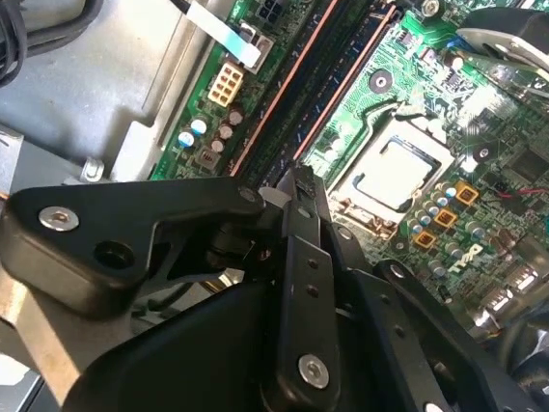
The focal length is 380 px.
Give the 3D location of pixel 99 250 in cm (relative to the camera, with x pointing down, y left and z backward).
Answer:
(0.8, 3.2, -7.1)

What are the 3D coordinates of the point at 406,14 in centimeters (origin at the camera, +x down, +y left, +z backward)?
(-9.0, -6.3, -17.7)

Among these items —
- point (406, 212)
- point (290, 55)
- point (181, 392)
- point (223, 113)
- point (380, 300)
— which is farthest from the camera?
point (406, 212)

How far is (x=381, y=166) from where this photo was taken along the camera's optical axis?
212 mm

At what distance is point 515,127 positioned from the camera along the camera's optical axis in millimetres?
205

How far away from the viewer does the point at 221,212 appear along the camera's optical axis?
0.100 metres

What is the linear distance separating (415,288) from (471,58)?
11.7cm

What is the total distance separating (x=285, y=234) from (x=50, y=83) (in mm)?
180

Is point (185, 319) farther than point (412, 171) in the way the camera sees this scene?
No

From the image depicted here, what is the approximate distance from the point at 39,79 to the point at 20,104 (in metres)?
0.020

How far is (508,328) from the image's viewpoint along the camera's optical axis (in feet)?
0.700

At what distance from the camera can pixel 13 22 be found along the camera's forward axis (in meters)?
0.172

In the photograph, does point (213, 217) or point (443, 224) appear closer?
point (213, 217)

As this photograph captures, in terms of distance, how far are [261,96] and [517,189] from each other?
0.163 m

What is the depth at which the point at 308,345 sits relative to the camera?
67mm

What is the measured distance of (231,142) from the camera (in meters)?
0.201

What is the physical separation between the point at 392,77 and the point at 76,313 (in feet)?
0.582

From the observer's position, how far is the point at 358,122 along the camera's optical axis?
20.3cm

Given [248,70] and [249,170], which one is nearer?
[248,70]

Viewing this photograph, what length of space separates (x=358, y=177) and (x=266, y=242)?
119 mm

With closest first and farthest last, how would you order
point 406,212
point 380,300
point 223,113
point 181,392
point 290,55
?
point 181,392, point 380,300, point 290,55, point 223,113, point 406,212

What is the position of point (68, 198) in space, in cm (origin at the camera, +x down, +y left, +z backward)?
(-0.2, 4.1, -7.7)

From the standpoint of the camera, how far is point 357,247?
122 millimetres
